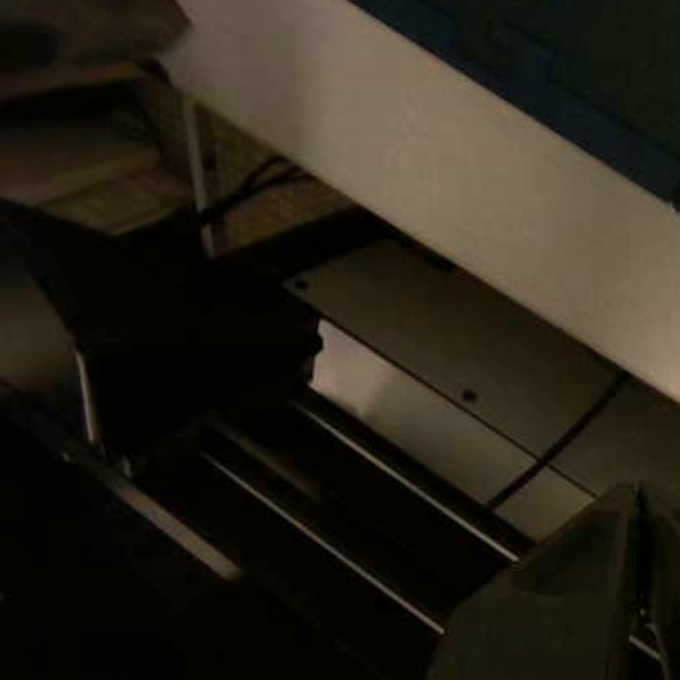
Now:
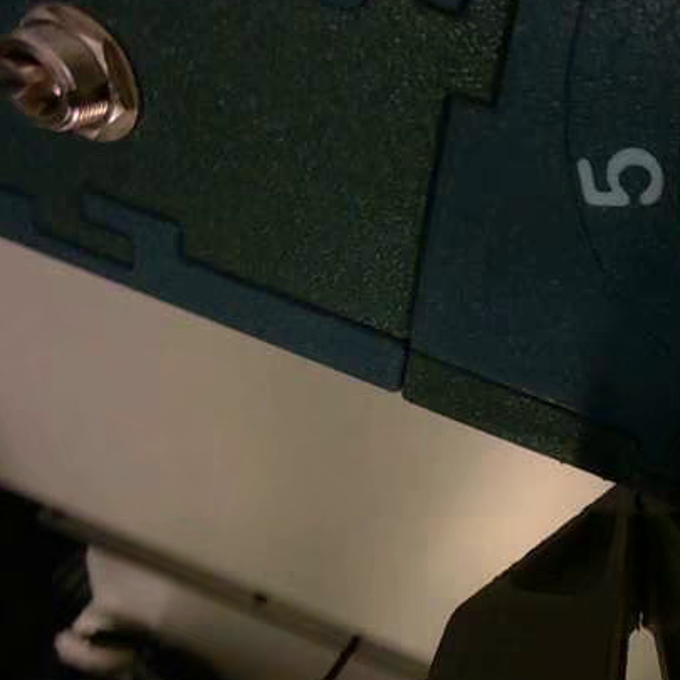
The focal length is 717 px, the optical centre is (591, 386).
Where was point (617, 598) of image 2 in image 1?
on the gripper
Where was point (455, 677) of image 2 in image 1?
on the gripper
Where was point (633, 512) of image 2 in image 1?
on the gripper
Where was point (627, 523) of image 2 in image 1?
on the gripper
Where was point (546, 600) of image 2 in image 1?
on the gripper
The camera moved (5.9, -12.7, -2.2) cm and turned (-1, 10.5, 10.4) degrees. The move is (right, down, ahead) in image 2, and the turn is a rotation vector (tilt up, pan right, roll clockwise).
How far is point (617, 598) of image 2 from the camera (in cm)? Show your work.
Same point in image 1: it moves with the camera, so can't triangulate
Estimated depth ≈ 8.9 cm
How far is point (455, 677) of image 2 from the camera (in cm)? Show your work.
Same point in image 1: it moves with the camera, so can't triangulate
Estimated depth ≈ 7.2 cm
